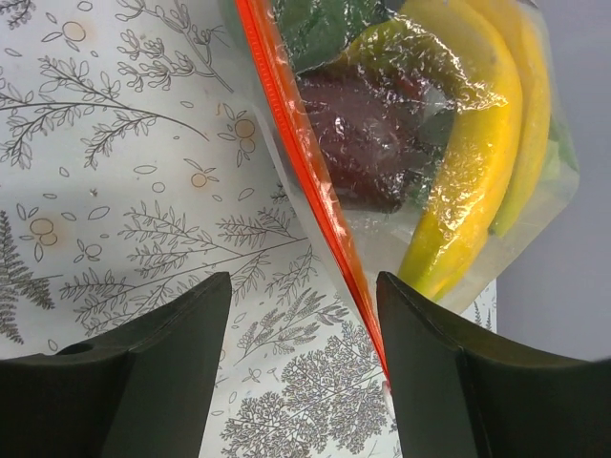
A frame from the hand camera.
Can you tell how much farther the camera is from the point at (x=207, y=222) than from the point at (x=42, y=135)?
4.5 centimeters
Tell me the distance between the camera and the point at (x=62, y=193).
17.8 centimeters
Depth to the point at (x=53, y=299), please.
17.8 centimeters
What's the range from the camera to the point at (x=8, y=163)?
16.6 centimeters
What depth does the camera see the point at (x=184, y=48) at?
20.3 centimeters
Given 12 centimeters, is the point at (x=343, y=394) nearer the camera than that? Write 1 for yes and 0 for no.
0
what's the real distance the point at (x=62, y=193) to the point at (x=207, y=222)
7.2 centimeters
